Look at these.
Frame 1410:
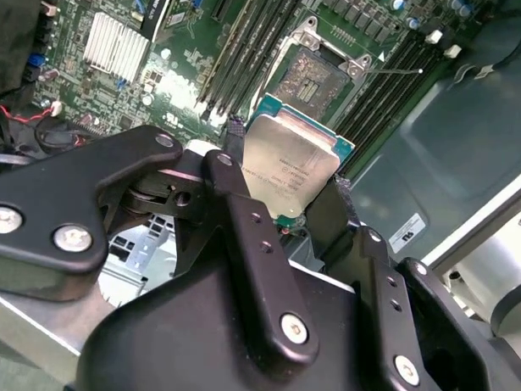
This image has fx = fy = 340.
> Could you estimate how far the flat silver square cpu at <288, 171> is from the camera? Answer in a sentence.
It's roughly 14.6 cm from the lens.
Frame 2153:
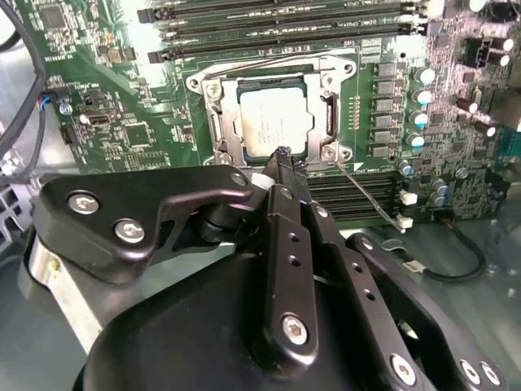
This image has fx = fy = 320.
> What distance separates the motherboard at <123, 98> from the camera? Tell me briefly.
Close to 20.5 cm.
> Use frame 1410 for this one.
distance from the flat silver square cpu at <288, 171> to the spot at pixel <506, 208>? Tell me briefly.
Close to 12.5 cm.
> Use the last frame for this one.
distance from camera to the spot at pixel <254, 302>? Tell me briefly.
7.3 cm from the camera.
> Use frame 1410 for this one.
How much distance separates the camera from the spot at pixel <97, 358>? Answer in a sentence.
Its depth is about 4.9 cm.
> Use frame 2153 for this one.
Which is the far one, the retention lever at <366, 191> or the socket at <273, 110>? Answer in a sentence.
The retention lever sits farther back.
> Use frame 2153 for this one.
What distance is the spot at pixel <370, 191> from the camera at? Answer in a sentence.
Its depth is about 23.2 cm.
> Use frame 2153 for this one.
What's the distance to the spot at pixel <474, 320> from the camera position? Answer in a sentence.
I'd say 17.5 cm.
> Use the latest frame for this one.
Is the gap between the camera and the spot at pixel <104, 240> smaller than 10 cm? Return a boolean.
true
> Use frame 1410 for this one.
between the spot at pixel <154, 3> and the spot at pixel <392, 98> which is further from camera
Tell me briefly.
The spot at pixel <392, 98>.
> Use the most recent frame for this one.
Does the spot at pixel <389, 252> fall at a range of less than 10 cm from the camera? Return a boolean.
false
